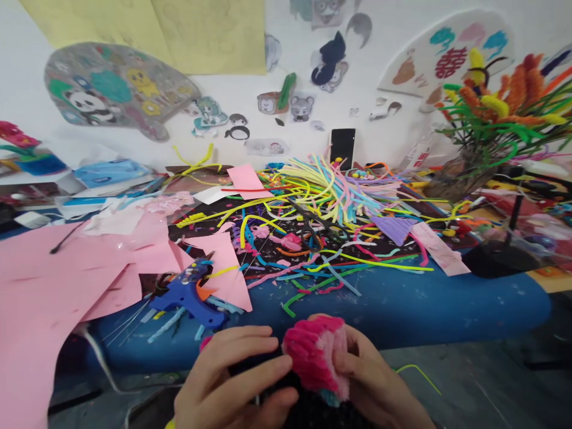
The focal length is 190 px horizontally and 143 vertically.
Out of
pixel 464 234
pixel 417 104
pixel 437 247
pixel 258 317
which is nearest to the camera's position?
pixel 258 317

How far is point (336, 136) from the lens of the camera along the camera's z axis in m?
0.584

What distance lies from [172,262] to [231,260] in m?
0.091

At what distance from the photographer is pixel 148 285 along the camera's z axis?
0.995 feet

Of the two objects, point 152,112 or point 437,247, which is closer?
point 437,247

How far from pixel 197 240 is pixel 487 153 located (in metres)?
0.668

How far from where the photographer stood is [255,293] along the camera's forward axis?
0.289m

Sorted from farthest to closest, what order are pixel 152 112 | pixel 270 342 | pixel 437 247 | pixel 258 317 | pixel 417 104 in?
pixel 417 104
pixel 152 112
pixel 437 247
pixel 258 317
pixel 270 342

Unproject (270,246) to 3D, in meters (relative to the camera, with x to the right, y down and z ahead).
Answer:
(-0.031, 0.082, 0.364)

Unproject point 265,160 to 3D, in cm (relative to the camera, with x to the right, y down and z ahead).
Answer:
(-6.9, -23.7, 63.3)

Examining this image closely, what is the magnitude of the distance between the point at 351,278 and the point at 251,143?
550mm

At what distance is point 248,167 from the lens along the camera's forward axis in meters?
0.554

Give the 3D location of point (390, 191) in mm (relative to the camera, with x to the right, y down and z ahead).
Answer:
(248, -73, 453)

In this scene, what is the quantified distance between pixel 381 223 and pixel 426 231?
82 mm

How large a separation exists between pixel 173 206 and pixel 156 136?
0.301m

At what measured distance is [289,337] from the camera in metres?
0.147

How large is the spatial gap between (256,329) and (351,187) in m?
0.390

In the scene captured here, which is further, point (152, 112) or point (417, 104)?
point (417, 104)

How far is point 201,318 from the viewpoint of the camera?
0.789ft

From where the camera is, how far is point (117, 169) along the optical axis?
48.4 centimetres

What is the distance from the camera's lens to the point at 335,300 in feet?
0.921

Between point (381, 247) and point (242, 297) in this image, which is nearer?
point (242, 297)

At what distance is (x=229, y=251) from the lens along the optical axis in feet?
1.099
